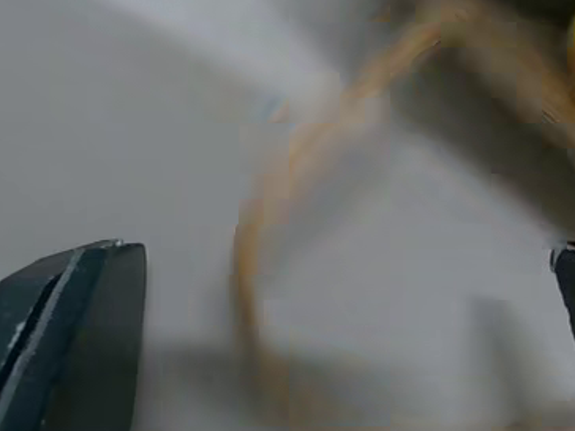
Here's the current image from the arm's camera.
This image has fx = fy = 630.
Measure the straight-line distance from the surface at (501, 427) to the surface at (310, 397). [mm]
about 36 mm
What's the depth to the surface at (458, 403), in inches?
about 4.4 in
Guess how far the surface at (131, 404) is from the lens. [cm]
about 8.2 cm
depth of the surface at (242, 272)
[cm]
about 11.1 cm
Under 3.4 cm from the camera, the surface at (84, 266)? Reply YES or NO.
NO
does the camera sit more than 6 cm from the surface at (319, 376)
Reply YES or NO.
YES
